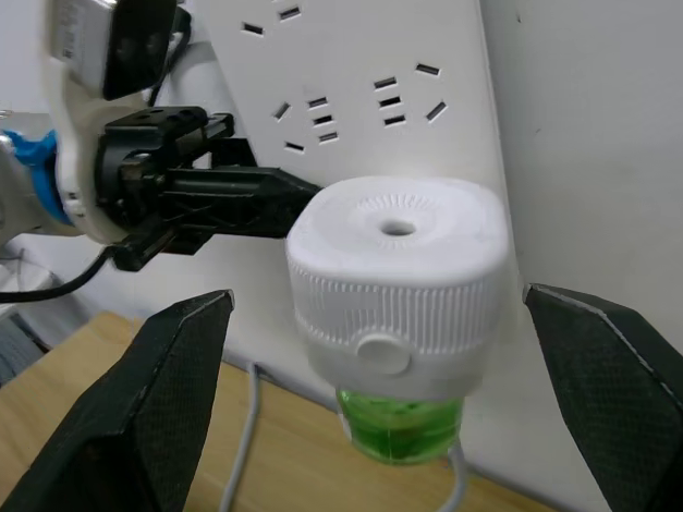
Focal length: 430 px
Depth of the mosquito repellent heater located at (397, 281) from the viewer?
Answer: 9.0cm
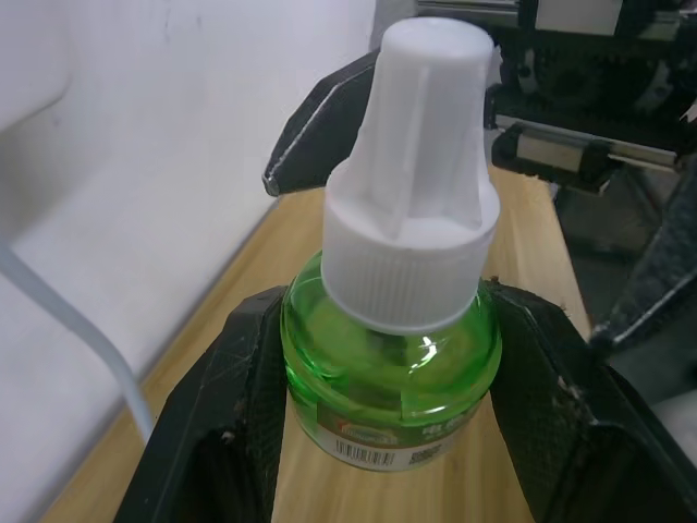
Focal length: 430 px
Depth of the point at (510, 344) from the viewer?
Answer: 7.6cm
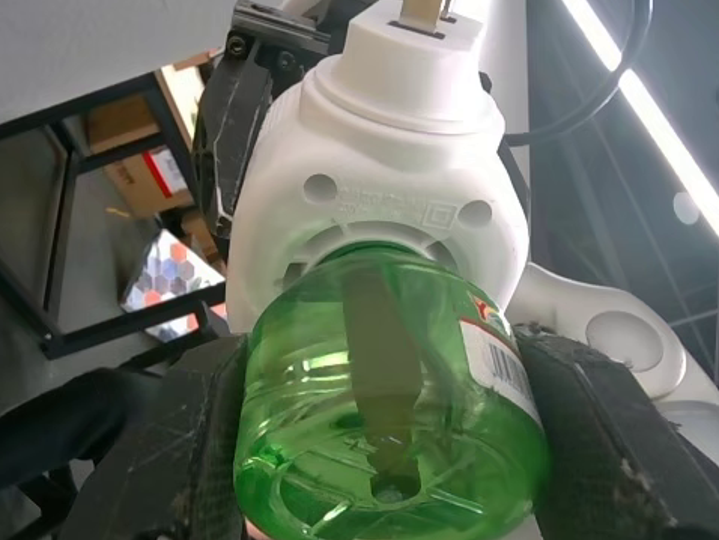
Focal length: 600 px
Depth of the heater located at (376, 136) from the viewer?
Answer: 9.0cm
